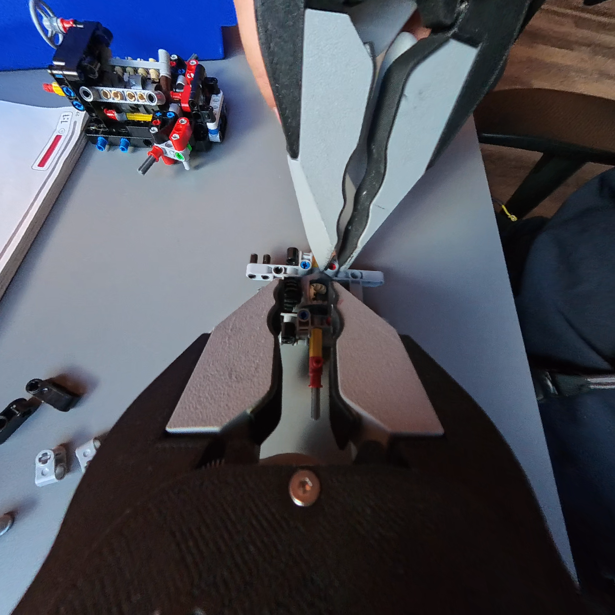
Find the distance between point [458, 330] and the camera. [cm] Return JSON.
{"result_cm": 17.6}

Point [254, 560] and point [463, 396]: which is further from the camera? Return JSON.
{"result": "point [463, 396]"}

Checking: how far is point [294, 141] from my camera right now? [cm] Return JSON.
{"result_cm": 9.8}

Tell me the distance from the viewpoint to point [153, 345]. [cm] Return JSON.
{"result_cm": 15.1}

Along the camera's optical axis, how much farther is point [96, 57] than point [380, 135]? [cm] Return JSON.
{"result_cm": 6.3}

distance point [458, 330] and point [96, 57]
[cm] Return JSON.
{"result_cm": 30.2}

